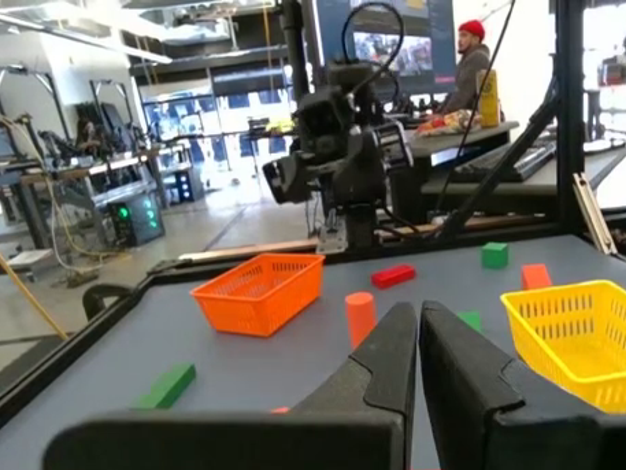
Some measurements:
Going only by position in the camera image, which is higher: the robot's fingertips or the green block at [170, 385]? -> the robot's fingertips
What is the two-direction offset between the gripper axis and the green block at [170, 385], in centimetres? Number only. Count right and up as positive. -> -20.9, -21.5
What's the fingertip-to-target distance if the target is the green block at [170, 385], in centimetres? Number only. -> 39.9
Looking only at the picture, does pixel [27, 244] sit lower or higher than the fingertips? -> higher
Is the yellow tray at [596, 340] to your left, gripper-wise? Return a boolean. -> false
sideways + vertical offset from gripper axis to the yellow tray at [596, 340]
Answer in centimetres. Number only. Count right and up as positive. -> 20.8, -17.5
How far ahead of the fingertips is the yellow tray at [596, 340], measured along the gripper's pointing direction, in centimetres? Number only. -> 28.2
